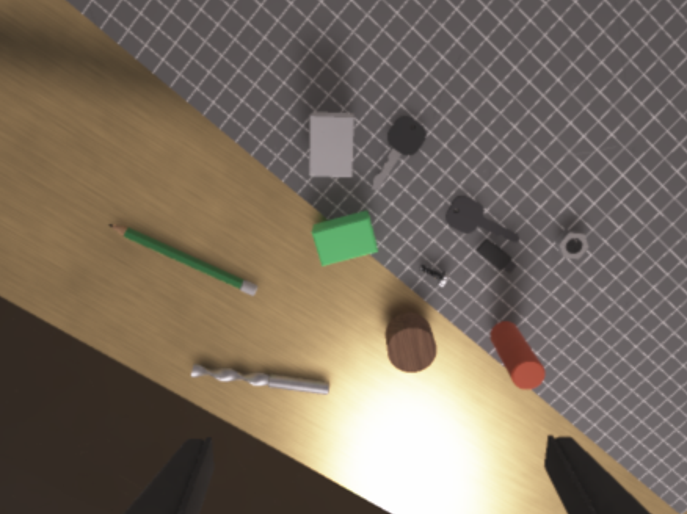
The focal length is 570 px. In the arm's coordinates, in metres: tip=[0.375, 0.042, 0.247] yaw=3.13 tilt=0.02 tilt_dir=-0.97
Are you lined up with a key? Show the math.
Key: at (400, 144)
Going straight down, the gripper lands at: (363, 224)
Error right in the image ≈ 0.025 m
Error up in the image ≈ 0.053 m
Image right, in the arm's axes = (cos(yaw), sin(yaw)) = (cos(3.13), sin(3.13)) = (-1.000, 0.012)
Image up, in the arm's axes = (-sin(yaw), cos(yaw)) = (-0.012, -1.000)
Move = error right · image right + error up · image up = 0.025 · (-1.000, 0.012) + 0.053 · (-0.012, -1.000) = (-0.026, -0.053) m
Target = tip + move = (0.375, 0.042) + (-0.026, -0.053) = (0.349, -0.011) m
Length of the move = √((-0.026)² + (-0.053)²) = 0.059 m
Lined up (within 0.02 m)? 0.059 ≥ 0.02, so no
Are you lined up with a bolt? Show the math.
Bolt: at (436, 275)
Going straight down, the gripper lands at: (363, 224)
Error right in the image ≈ 0.055 m
Error up in the image ≈ -0.041 m
Image right, in the arm's axes = (cos(yaw), sin(yaw)) = (cos(3.13), sin(3.13)) = (-1.000, 0.012)
Image up, in the arm's axes = (-sin(yaw), cos(yaw)) = (-0.012, -1.000)
Move = error right · image right + error up · image up = 0.055 · (-1.000, 0.012) + (-0.041) · (-0.012, -1.000) = (-0.055, 0.042) m
Target = tip + move = (0.375, 0.042) + (-0.055, 0.042) = (0.320, 0.084) m
Length of the move = √((-0.055)² + 0.042²) = 0.069 m
Lined up (within 0.02 m)? 0.069 ≥ 0.02, so no
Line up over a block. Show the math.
Block: at (344, 238)
Going straight down, the gripper lands at: (363, 224)
Error right in the image ≈ -0.014 m
Error up in the image ≈ -0.010 m
Image right, in the arm's axes = (cos(yaw), sin(yaw)) = (cos(3.13), sin(3.13)) = (-1.000, 0.012)
Image up, in the arm's axes = (-sin(yaw), cos(yaw)) = (-0.012, -1.000)
Move = error right · image right + error up · image up = -0.014 · (-1.000, 0.012) + (-0.010) · (-0.012, -1.000) = (0.014, 0.010) m
Target = tip + move = (0.375, 0.042) + (0.014, 0.010) = (0.389, 0.052) m
Length of the move = √(0.014² + 0.010²) = 0.017 m
Lined up already (within 0.02 m)? 0.017 < 0.02, so yes
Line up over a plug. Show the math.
Plug: at (496, 256)
Going straight down, the gripper lands at: (363, 224)
Error right in the image ≈ 0.099 m
Error up in the image ≈ -0.028 m
Image right, in the arm's axes = (cos(yaw), sin(yaw)) = (cos(3.13), sin(3.13)) = (-1.000, 0.012)
Image up, in the arm's axes = (-sin(yaw), cos(yaw)) = (-0.012, -1.000)
Move = error right · image right + error up · image up = 0.099 · (-1.000, 0.012) + (-0.028) · (-0.012, -1.000) = (-0.099, 0.029) m
Target = tip + move = (0.375, 0.042) + (-0.099, 0.029) = (0.276, 0.071) m
Length of the move = √((-0.099)² + 0.029²) = 0.103 m
Lined up already (within 0.02 m)? 0.103 ≥ 0.02, so no
